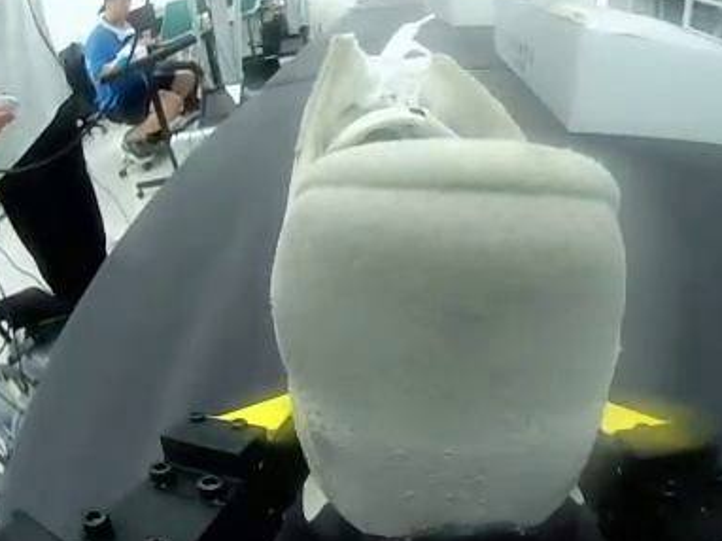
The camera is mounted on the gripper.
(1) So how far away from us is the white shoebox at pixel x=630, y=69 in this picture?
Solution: The depth is 0.251 meters.
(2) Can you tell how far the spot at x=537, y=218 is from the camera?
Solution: That's 0.060 meters.
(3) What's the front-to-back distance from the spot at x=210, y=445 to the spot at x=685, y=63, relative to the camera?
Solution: Close to 0.159 meters.
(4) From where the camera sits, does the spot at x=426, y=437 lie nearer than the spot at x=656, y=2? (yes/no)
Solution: yes
